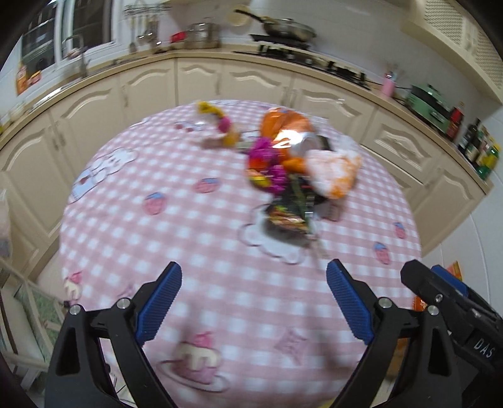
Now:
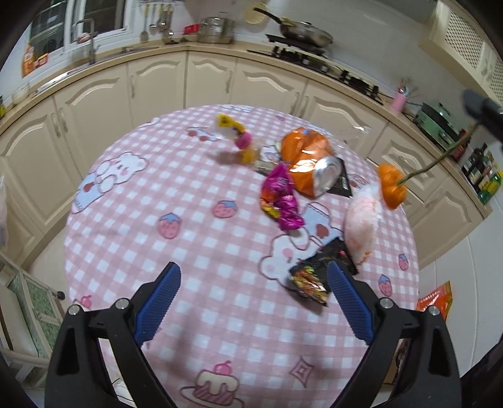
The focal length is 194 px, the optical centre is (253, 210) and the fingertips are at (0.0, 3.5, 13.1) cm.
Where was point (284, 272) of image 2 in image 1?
[268, 238]
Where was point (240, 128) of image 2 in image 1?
[220, 113]
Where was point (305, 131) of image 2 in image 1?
[283, 111]
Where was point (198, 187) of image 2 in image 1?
[182, 169]
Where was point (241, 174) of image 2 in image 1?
[223, 155]
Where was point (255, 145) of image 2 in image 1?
[236, 128]
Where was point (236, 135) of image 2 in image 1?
[216, 119]
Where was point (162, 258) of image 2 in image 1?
[147, 231]
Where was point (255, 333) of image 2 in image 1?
[237, 301]
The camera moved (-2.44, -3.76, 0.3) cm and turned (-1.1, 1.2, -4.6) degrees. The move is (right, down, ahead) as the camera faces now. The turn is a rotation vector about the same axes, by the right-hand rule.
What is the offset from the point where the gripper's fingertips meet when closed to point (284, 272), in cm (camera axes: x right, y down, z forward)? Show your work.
Same point in image 1: (268, 238)
Lens distortion: small
Without the rotation = (268, 238) rotated by (1.1, -1.2, 4.6) degrees = (262, 235)
Disparity in y = 235 − 272 = -37 px
Pixels from centre = 235 − 210 = 25 px
Depth = (focal length × move down − pixels from centre × move ahead) ÷ disparity = (194 × (-3.76) − 25 × 0.3) ÷ (-37) = (-729.44 − 7.5) ÷ (-37) = -736.94 ÷ (-37) = 19.9 cm
Right of the camera ≈ 3.4 cm
Down from the camera ≈ 6.7 cm
Offset = (right, down, depth) − fingertips = (3.4, 6.7, 19.9) − (0.0, 3.5, 13.1) = (3.4, 3.2, 6.8) cm
Would closing now pinch that exact spot? no
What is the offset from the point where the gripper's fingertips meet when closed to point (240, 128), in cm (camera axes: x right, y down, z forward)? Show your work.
Same point in image 1: (220, 113)
Lens distortion: too large to triangulate
Depth by eye ≈ 24.4 cm
Right of the camera ≈ -1.8 cm
Down from the camera ≈ -11.0 cm
Offset = (right, down, depth) − fingertips = (-1.8, -11.0, 24.4) − (0.0, 3.5, 13.1) = (-1.8, -14.5, 11.3) cm
Would closing now pinch that exact spot? no
